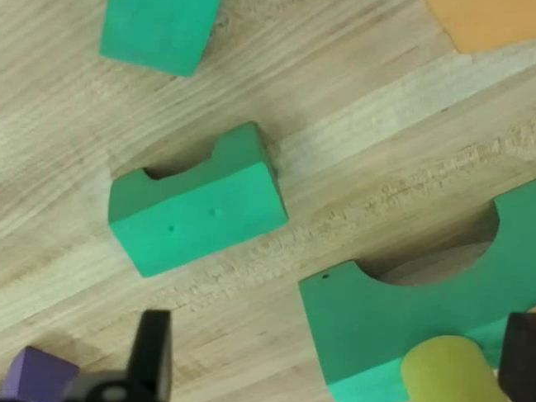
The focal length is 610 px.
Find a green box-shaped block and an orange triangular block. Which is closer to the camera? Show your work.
Green box-shaped block: pixel (162, 7), depth: about 20.7 cm
Orange triangular block: pixel (500, 7), depth: about 23.8 cm
Compare the depths: 20.7 < 23.8
Closer to the camera: green box-shaped block
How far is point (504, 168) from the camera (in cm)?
31.4
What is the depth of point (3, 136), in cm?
27.4
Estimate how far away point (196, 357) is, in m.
0.384
